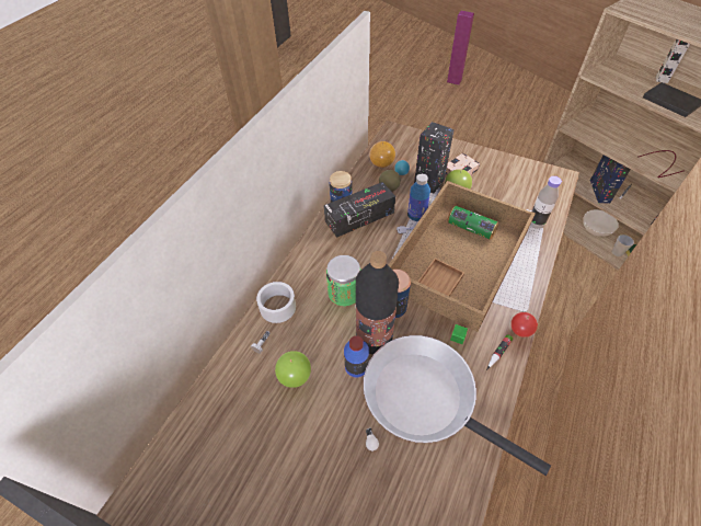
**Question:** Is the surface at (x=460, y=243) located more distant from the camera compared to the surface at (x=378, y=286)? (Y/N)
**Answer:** Y

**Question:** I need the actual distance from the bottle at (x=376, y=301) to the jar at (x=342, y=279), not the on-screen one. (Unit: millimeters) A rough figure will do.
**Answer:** 193 millimetres

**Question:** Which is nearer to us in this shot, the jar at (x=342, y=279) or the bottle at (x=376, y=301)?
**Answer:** The bottle

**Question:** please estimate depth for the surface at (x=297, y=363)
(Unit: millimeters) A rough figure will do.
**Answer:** 989 millimetres

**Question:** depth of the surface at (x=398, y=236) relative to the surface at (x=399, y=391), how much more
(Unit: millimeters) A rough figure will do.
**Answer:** 290 millimetres

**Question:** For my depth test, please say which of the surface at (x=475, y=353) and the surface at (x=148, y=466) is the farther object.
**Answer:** The surface at (x=475, y=353)

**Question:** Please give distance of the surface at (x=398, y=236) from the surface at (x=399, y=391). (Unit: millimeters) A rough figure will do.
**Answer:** 465 millimetres

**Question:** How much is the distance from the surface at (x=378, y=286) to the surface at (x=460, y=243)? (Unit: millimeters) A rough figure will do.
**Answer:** 482 millimetres

